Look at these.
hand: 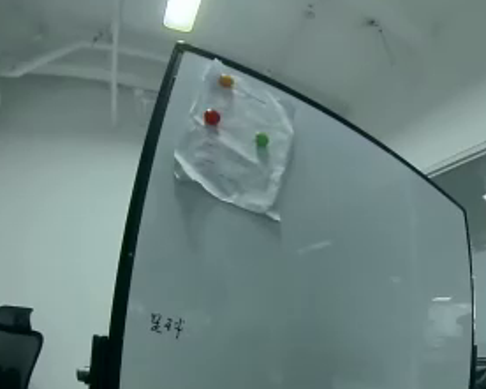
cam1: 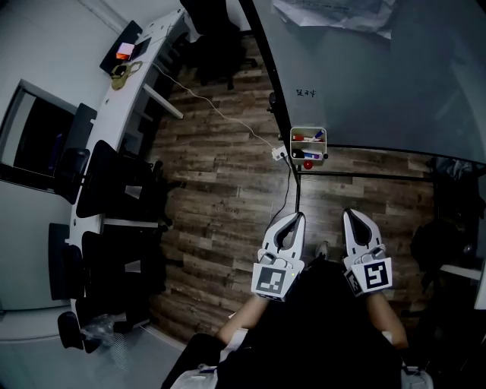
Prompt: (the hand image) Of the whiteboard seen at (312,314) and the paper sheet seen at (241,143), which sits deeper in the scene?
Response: The paper sheet is further away.

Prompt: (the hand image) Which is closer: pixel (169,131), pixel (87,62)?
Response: Pixel (169,131), I think.

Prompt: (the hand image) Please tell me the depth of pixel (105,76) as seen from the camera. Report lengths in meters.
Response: 2.58 metres from the camera.

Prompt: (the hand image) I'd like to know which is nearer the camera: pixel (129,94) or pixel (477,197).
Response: Pixel (477,197) sits closer.

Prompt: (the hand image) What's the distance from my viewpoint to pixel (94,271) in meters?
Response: About 1.97 metres from the camera.

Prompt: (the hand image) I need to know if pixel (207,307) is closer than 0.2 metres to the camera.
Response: no

